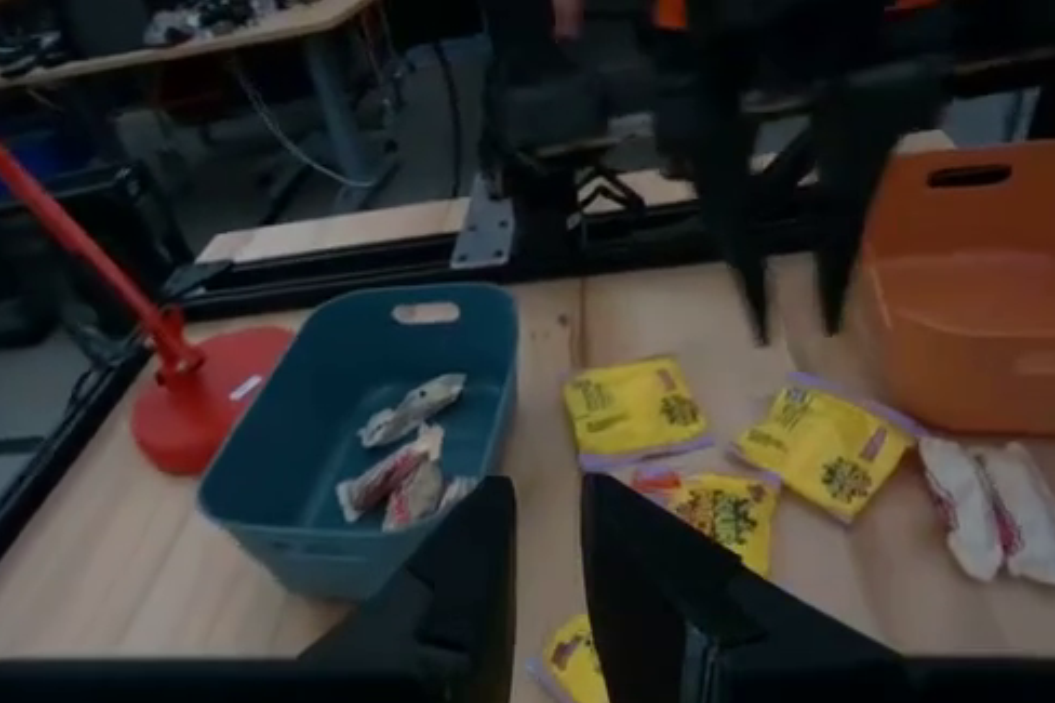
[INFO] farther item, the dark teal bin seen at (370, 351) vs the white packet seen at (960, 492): the dark teal bin
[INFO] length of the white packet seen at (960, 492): 2.9in
